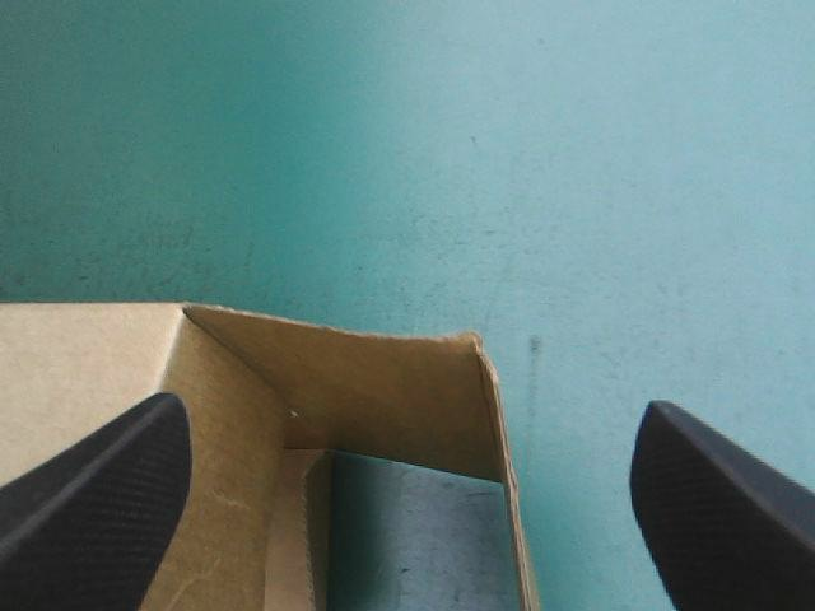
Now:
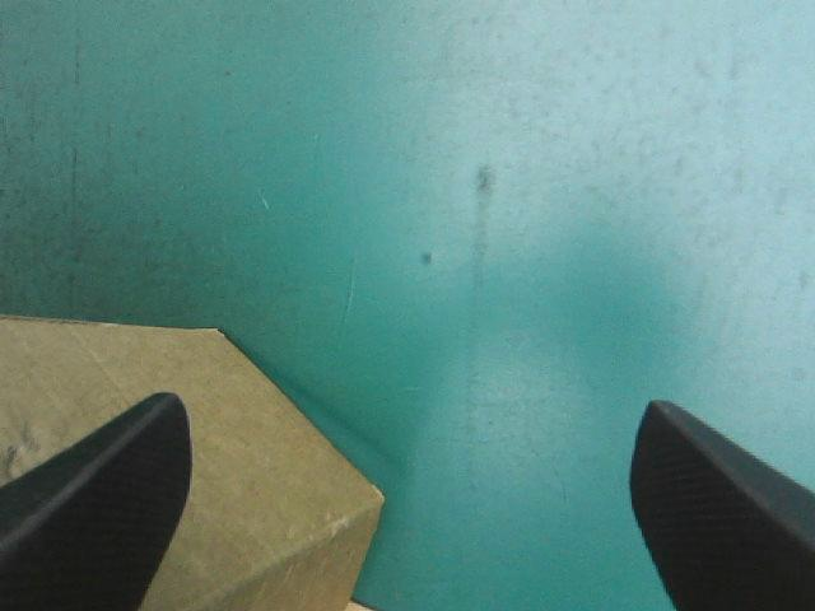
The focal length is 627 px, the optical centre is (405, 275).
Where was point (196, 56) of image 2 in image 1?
[340, 257]
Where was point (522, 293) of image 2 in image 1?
[561, 421]
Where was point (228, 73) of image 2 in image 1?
[361, 269]
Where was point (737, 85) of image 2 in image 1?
[684, 300]
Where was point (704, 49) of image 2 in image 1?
[663, 278]
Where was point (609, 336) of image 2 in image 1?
[621, 452]
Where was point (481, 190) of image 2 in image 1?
[533, 351]
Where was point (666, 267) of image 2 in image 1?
hidden
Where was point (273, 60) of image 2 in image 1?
[394, 263]
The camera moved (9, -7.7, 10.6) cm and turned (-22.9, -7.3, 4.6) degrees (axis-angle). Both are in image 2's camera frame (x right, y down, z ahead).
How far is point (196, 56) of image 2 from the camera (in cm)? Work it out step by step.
In image 1: (340, 257)
Lens distortion: small
Corrected for the turn = (340, 257) rotated by (22.9, 7.3, -4.6) degrees = (407, -8)
Disparity in x = 407 - 196 = 211 px
Pixels from centre = 407 - 405 = 2 px
Depth = (focal length * move right - pixels from centre * move ahead) / disparity = (627 * 9 - 2 * 10.6) / 211 = (5643 - 21.2) / 211 = 5621.8 / 211 = 26.6 cm
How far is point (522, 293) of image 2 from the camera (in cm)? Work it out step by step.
In image 1: (561, 421)
Lens distortion: small
Corrected for the turn = (561, 421) rotated by (22.9, 7.3, -4.6) degrees = (650, 151)
Disparity in y = 151 - 293 = -142 px
Pixels from centre = 151 - 275 = -124 px
Depth = (focal length * move down - pixels from centre * move ahead) / disparity = (627 * (-7.7) - (-124) * 10.6) / (-142) = (-4827.9 - (-1314.4)) / (-142) = -3513.5 / (-142) = 24.7 cm
